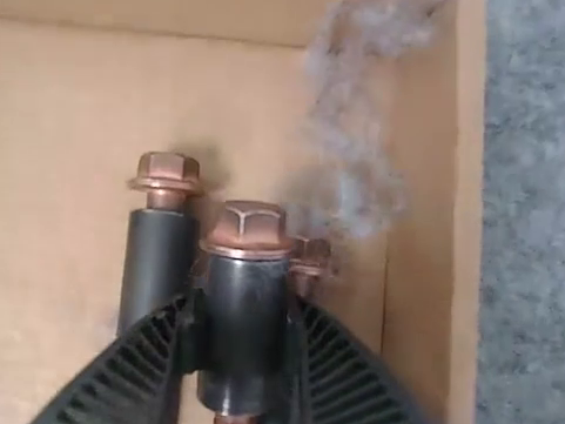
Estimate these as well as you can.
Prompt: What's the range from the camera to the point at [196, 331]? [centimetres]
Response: Roughly 11.2 centimetres.

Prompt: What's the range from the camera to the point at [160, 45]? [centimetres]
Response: Roughly 16.1 centimetres.

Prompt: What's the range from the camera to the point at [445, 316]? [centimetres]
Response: Roughly 11.7 centimetres.

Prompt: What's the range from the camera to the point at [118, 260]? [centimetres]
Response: Roughly 15.0 centimetres.

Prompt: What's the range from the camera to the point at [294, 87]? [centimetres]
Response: Roughly 16.1 centimetres.

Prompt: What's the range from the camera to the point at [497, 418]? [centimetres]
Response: Roughly 14.7 centimetres.

